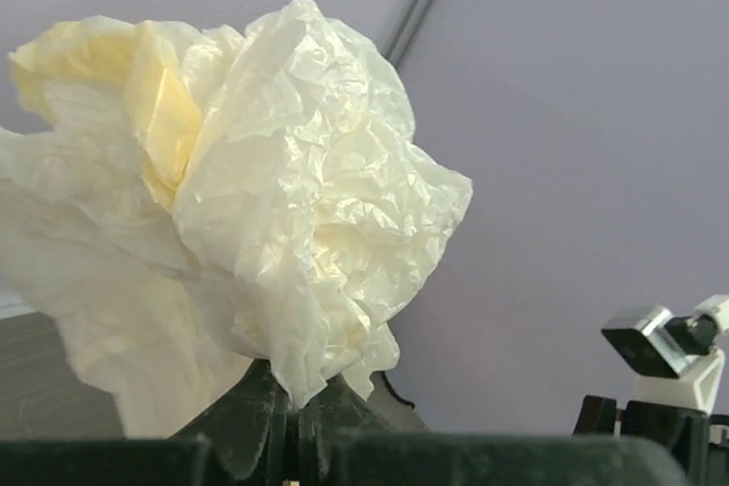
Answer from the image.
(1) To pick up the trash bag at 222,218, how wide is it across in inches? Return JSON.
Solution: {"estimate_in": 4.2}
(2) How far does the trash bag at 222,218 lie from the point of view of this shot in inches? Return JSON.
Solution: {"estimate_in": 4.4}
